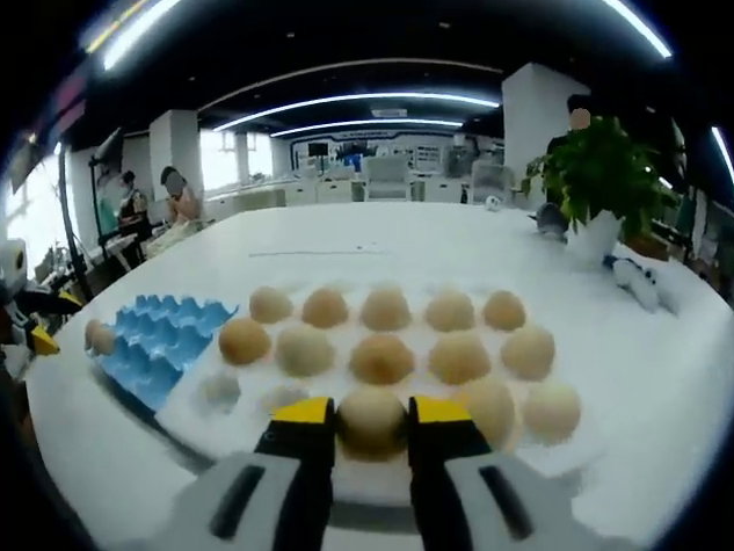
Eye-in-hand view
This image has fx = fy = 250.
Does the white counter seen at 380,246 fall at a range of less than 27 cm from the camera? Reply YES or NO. NO
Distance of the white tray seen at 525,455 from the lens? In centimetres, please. about 7.8 cm
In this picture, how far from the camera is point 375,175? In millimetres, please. about 2389 mm
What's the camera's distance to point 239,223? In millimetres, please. about 827 mm
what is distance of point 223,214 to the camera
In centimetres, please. about 280.4 cm
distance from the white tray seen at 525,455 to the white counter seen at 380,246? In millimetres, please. about 419 mm
